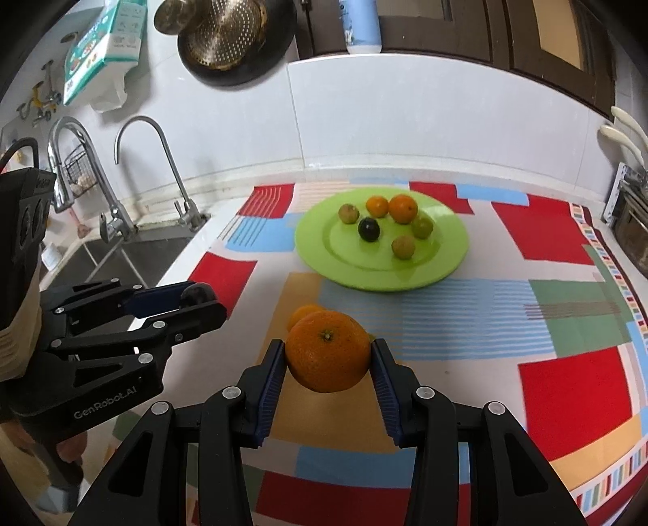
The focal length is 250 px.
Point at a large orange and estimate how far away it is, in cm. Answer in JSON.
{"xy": [327, 346], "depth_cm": 9.6}
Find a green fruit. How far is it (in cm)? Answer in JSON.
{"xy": [403, 247], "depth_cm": 26.2}
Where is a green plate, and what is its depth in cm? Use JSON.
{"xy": [329, 245], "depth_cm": 30.3}
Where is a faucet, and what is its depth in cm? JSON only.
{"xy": [192, 218], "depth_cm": 42.6}
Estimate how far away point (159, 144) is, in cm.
40.9
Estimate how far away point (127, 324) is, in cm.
27.4
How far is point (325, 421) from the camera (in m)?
0.17
